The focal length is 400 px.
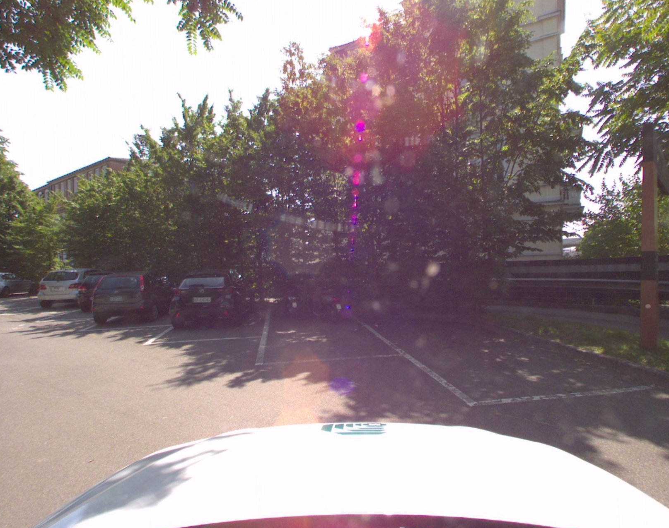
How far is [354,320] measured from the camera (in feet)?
34.4

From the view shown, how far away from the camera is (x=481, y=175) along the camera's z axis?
31.2ft

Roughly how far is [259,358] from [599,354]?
5230mm

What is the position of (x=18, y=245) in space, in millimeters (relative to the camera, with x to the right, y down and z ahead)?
(-22653, -1278, 29732)

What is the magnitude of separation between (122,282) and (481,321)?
31.8ft

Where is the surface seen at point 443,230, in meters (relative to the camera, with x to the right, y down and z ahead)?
(2.58, -0.78, 9.36)

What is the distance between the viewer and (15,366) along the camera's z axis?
275 inches

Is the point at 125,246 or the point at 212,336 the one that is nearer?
the point at 212,336

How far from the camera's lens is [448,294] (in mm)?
10225

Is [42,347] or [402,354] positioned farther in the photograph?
[42,347]

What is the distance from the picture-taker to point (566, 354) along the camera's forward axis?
6.23 metres

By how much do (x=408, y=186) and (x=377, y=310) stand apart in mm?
3975

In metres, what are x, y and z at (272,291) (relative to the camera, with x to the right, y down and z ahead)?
(-2.18, 0.99, 14.33)

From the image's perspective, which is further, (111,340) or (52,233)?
(52,233)

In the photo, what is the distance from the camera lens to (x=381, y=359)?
21.2 feet

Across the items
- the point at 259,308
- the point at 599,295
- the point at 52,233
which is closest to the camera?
the point at 599,295

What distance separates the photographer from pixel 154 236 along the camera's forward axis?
16288mm

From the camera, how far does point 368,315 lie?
37.4 ft

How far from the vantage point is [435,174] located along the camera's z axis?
8.69m

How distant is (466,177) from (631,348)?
17.3 ft

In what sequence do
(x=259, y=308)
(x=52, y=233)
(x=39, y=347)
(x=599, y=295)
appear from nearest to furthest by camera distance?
(x=39, y=347) < (x=599, y=295) < (x=259, y=308) < (x=52, y=233)

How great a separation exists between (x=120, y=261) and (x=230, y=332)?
1393cm

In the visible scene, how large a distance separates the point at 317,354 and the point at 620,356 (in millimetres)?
4553
